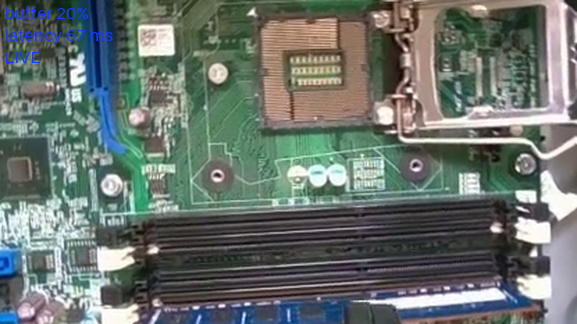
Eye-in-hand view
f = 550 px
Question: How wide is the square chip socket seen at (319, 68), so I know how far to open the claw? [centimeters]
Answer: Something like 4 centimeters.

